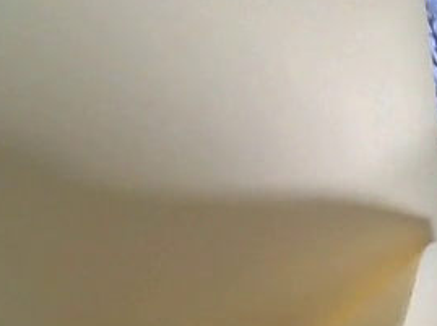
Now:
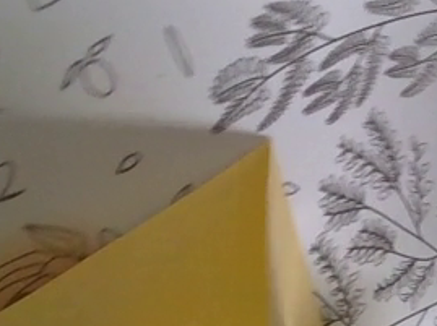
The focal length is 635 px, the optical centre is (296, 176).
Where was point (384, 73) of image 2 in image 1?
out of view
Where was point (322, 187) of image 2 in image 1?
out of view
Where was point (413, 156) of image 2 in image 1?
out of view
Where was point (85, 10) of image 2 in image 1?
out of view
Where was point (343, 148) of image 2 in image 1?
out of view
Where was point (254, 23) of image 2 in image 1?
out of view
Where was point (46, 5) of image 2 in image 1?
out of view
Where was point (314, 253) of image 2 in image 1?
out of view
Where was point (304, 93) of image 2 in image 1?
out of view
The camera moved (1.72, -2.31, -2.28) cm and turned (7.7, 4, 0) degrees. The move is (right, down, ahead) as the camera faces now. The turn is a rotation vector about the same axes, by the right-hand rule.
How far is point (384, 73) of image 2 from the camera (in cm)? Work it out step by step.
Same point in image 1: out of view, so can't triangulate
Estimated depth ≈ 13.9 cm
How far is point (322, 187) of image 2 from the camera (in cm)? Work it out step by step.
Same point in image 1: out of view, so can't triangulate
Estimated depth ≈ 12.9 cm
